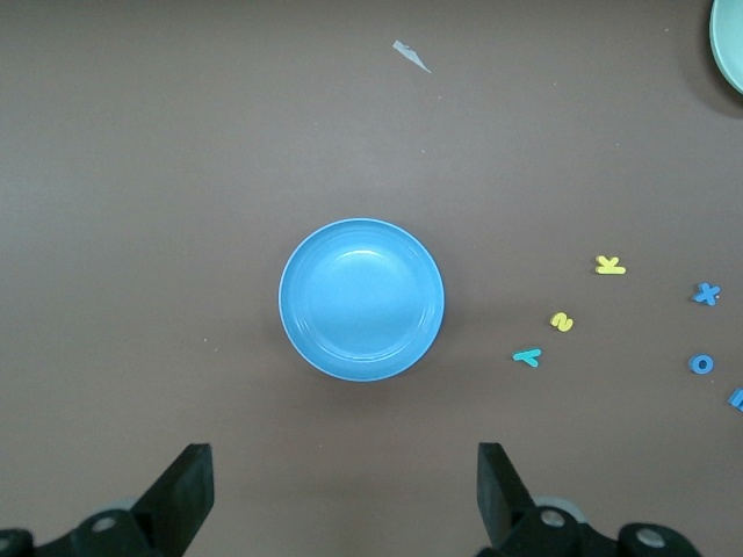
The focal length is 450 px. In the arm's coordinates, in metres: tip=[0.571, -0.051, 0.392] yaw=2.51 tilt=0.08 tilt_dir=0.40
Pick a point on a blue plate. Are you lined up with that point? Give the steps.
Blue plate: at (360, 301)
Going straight down, the gripper lands at: (379, 285)
Offset right in the picture ≈ -0.024 m
Offset up in the picture ≈ -0.020 m
Picture right, in the arm's axes = (cos(yaw), sin(yaw)) = (cos(2.51), sin(2.51)) = (-0.807, 0.590)
Picture up, in the arm's axes = (-sin(yaw), cos(yaw)) = (-0.590, -0.807)
Move = offset right × picture right + offset up × picture up = -0.024 × (-0.807, 0.590) + (-0.020) × (-0.590, -0.807) = (0.031, 0.002) m
New position = tip + move = (0.571, -0.051) + (0.031, 0.002) = (0.602, -0.049) m
Distance to move = √(0.031² + 0.002²) = 0.031 m
Lined up (within 0.02 m)? 0.031 ≥ 0.02, so no
